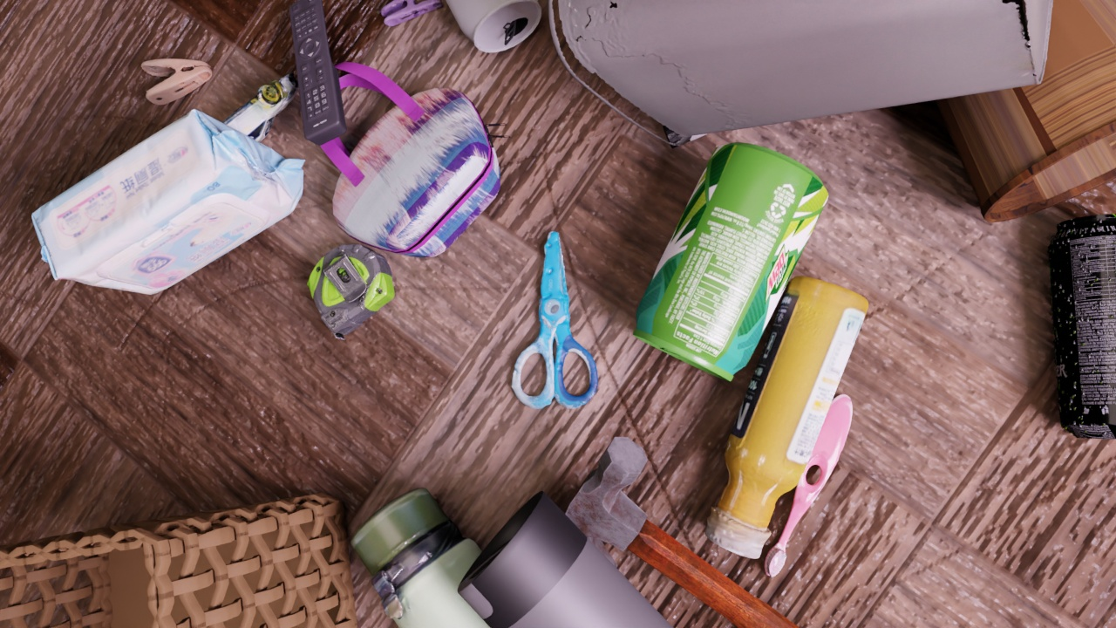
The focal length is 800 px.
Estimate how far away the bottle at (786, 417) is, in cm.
53.6
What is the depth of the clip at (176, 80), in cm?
69.0
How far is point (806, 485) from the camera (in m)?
0.538
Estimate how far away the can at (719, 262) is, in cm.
54.1
